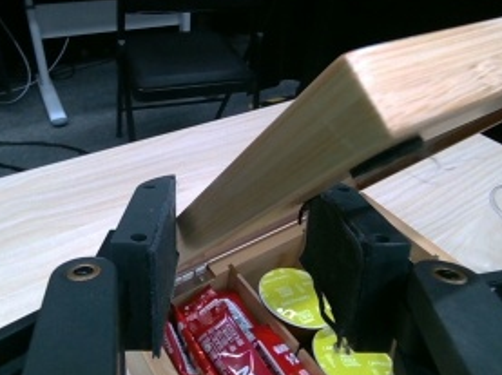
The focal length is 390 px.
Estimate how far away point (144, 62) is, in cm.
123.3
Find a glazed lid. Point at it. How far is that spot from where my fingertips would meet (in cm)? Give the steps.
Where the fingertips would meet: at (243, 216), depth ≈ 11.4 cm
Glazed lid: at (390, 107), depth ≈ 5.2 cm
Forward = object depth − fingertip depth = 5.2 − 11.4 = -6.2 cm
Right of the fingertips ≈ 1.4 cm
Down from the fingertips ≈ -1.8 cm
Total distance = √(forward² + right² + down²) = √((-6.2)² + 1.4² + (-1.8)²) = 6.6 cm
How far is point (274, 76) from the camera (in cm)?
186.9
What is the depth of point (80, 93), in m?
1.960
